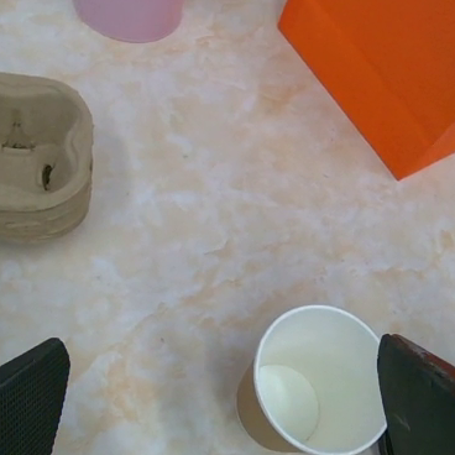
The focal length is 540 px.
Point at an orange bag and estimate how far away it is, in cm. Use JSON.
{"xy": [427, 53], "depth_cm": 42.2}
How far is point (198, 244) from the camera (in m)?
0.428
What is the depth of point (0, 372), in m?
0.117
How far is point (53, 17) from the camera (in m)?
0.488
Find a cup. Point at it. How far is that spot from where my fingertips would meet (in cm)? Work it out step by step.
Where the fingertips would meet: pixel (222, 349), depth ≈ 14.9 cm
Cup: pixel (131, 10), depth ≈ 47.0 cm
Forward = object depth − fingertip depth = 47.0 − 14.9 = 32.1 cm
Right of the fingertips ≈ -8.0 cm
Down from the fingertips ≈ -25.7 cm
Distance = √(forward² + right² + down²) = √(32.1² + (-8.0)² + (-25.7)²) = 41.9 cm
